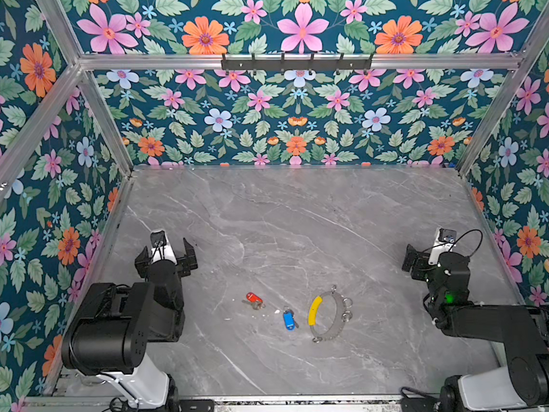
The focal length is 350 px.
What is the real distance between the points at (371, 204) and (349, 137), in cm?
23.6
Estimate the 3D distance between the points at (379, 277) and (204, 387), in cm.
52.7
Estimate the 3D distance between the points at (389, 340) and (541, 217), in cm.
51.4
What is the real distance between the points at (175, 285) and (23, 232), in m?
0.374
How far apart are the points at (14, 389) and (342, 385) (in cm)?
71.5
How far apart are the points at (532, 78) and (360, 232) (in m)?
0.620
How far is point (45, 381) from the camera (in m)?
0.848
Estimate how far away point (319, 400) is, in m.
0.788
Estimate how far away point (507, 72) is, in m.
0.984
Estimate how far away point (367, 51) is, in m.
0.950
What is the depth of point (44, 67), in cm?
85.0
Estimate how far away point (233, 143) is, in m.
1.193
